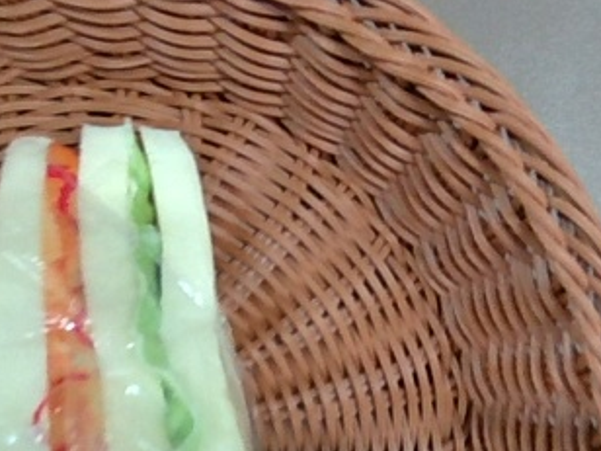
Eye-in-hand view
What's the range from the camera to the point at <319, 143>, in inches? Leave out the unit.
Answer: 8.4
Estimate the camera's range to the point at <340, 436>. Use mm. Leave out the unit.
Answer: 217
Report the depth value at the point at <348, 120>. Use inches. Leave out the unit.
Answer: 7.9
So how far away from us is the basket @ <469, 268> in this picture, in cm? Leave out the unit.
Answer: 20.3
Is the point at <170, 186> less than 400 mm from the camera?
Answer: yes
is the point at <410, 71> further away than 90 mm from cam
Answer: yes
